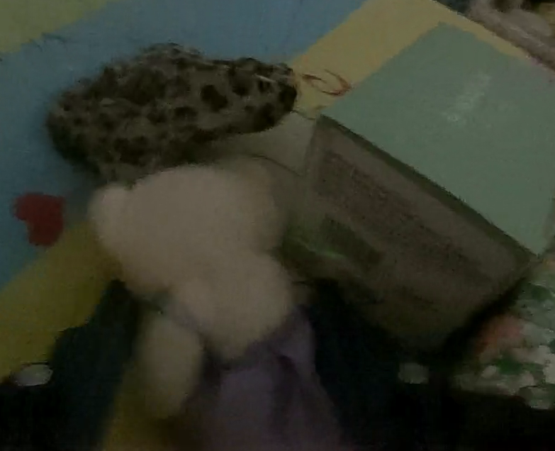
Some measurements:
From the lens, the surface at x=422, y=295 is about 0.113 m away.
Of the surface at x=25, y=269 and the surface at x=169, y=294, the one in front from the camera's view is the surface at x=169, y=294.
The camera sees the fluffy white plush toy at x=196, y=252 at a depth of 0.109 m.
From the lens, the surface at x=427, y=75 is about 0.118 m away.
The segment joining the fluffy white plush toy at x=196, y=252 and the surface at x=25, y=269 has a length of 0.071 m.
